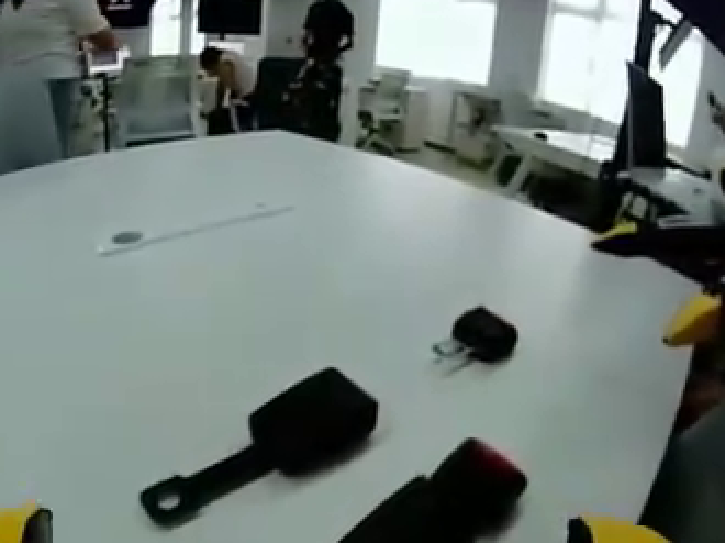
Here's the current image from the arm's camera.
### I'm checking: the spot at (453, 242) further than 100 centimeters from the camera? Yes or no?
no

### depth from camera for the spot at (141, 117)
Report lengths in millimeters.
2583 millimeters

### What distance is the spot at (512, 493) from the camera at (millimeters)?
242 millimeters

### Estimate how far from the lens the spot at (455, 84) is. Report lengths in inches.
176.4 inches

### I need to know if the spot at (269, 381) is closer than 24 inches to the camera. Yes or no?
yes

